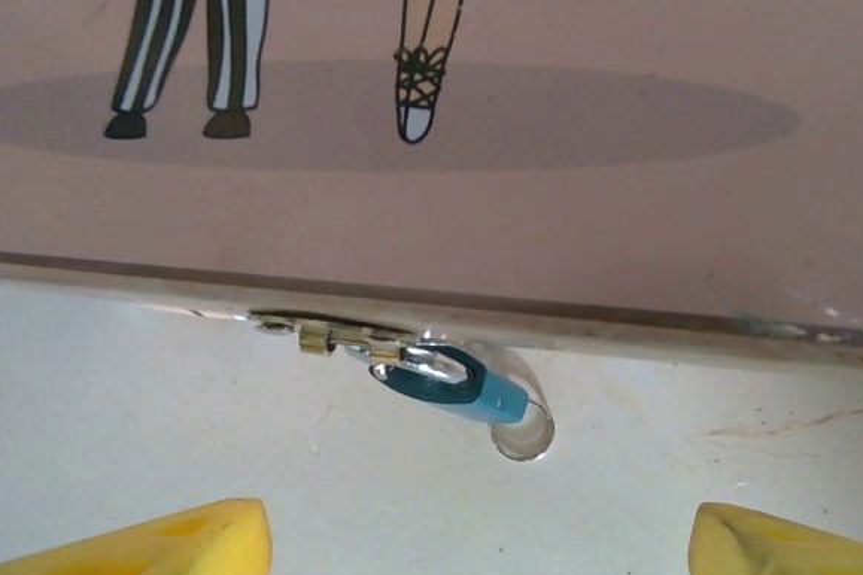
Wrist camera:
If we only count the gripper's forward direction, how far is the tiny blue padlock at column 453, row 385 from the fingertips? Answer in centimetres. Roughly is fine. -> 2 cm.
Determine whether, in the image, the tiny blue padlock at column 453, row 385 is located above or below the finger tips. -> Above.
